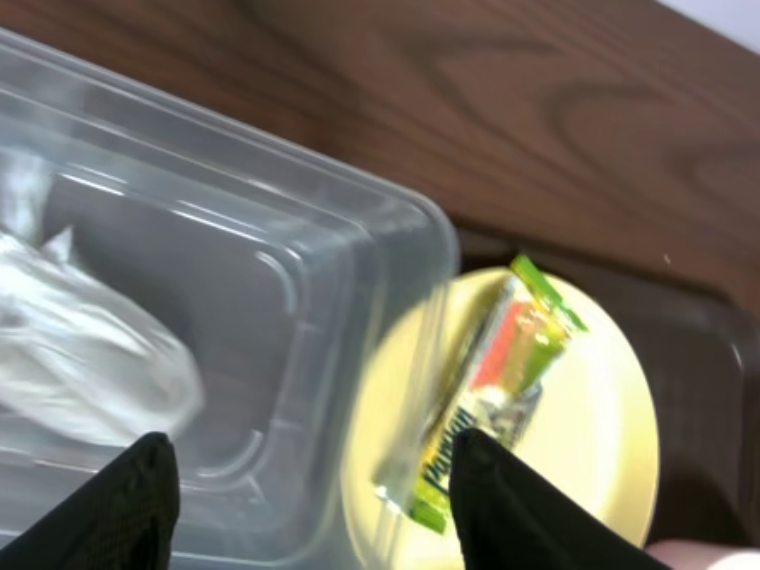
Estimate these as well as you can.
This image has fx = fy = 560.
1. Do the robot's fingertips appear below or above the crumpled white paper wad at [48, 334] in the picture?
Below.
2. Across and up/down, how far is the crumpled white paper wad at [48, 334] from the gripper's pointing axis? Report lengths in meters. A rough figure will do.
Left 0.10 meters and down 0.04 meters.
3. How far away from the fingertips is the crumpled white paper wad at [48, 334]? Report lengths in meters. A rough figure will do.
Approximately 0.15 meters.
